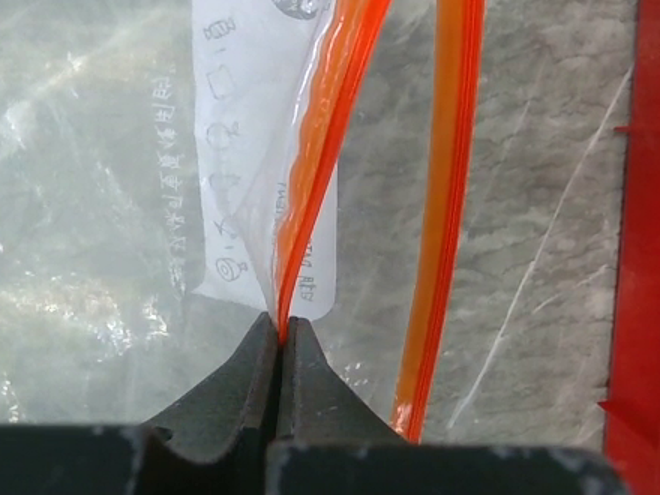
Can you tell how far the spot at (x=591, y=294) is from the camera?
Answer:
12.4 in
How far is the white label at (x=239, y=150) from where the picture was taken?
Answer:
10.8 in
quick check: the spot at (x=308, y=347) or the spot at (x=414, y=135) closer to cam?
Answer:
The spot at (x=308, y=347)
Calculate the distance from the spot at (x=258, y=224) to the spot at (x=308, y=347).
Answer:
6.6 in
